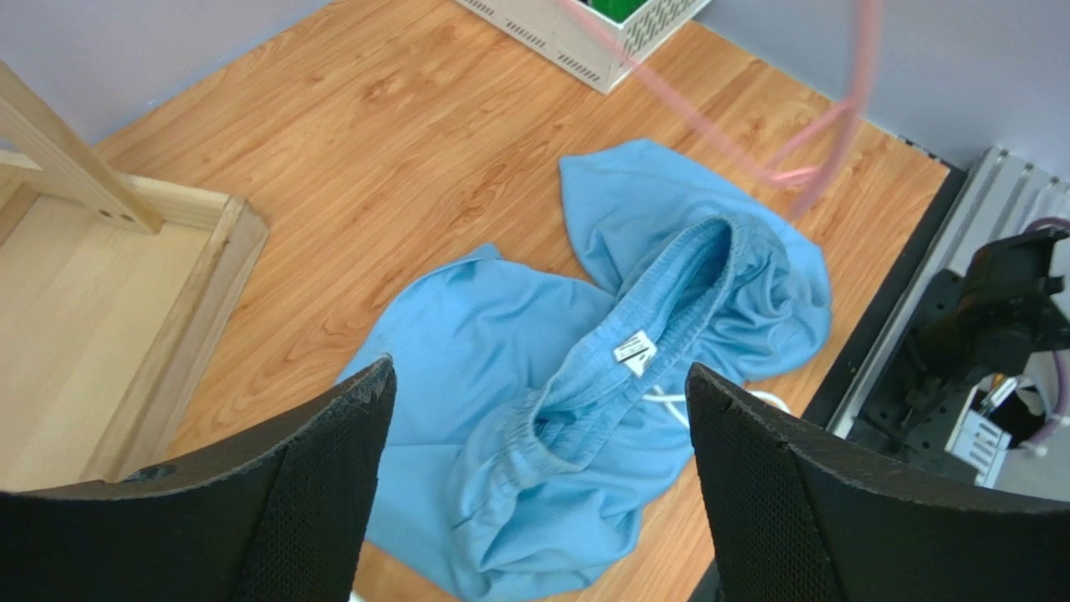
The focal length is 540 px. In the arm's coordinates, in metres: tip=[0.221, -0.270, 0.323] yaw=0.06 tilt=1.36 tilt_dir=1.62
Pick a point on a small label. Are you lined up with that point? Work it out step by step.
Small label: pixel (637, 352)
Going straight down, the gripper lands at: (521, 508)
Gap right in the picture ≈ 0.090 m
Gap up in the picture ≈ 0.118 m
Picture right, in the arm's axes = (cos(yaw), sin(yaw)) = (cos(0.06), sin(0.06)) = (0.998, 0.060)
Picture up, in the arm's axes = (-sin(yaw), cos(yaw)) = (-0.060, 0.998)
Move = gap right × picture right + gap up × picture up = 0.090 × (0.998, 0.060) + 0.118 × (-0.060, 0.998) = (0.083, 0.123) m
Goal = tip + move = (0.221, -0.270) + (0.083, 0.123) = (0.304, -0.147) m
Length of the move = √(0.083² + 0.123²) = 0.148 m
Lined up (within 0.02 m)? 0.148 ≥ 0.02, so no
